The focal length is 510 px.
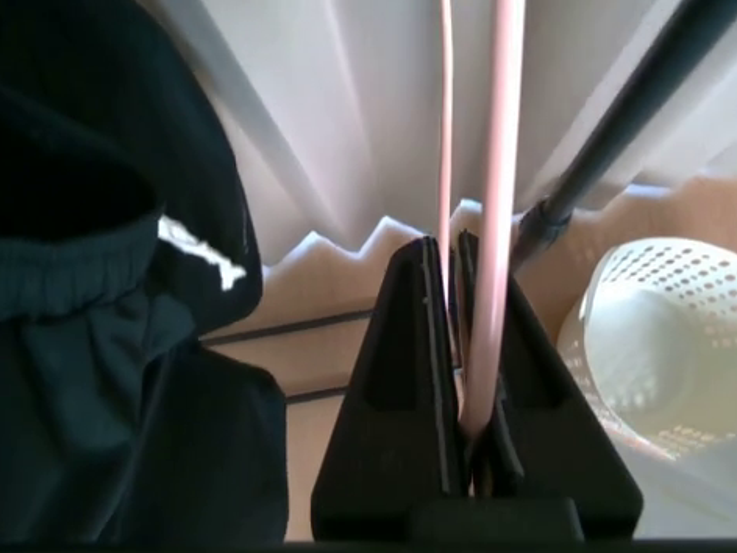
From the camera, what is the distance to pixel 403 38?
1.910 feet

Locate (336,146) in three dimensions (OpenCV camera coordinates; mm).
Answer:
(-52, -211, 834)

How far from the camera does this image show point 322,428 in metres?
1.175

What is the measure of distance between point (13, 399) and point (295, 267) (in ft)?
3.397

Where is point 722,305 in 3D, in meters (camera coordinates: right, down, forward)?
(0.730, 0.059, 1.009)

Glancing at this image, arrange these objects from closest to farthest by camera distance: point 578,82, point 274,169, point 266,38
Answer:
point 266,38
point 578,82
point 274,169

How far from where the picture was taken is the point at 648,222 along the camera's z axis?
1230 millimetres

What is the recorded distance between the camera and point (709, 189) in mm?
1242

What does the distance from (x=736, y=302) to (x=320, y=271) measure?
901mm

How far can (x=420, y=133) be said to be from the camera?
2.560 ft

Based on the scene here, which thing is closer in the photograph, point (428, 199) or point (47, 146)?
point (47, 146)

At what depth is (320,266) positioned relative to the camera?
1272mm

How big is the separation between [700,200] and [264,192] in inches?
41.80

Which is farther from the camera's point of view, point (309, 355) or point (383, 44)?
point (309, 355)

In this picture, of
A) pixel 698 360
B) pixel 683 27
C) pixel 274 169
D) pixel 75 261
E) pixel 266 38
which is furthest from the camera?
pixel 698 360

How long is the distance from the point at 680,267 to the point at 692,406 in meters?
0.319

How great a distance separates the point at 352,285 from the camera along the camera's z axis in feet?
4.113

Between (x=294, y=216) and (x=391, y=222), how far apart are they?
0.274m

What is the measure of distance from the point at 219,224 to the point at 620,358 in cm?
103.9

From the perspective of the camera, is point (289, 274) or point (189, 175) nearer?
point (189, 175)

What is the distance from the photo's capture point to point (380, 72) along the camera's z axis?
66.7 centimetres

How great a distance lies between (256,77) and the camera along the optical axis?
604mm

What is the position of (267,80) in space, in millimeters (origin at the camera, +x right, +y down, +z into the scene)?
(-119, -233, 618)
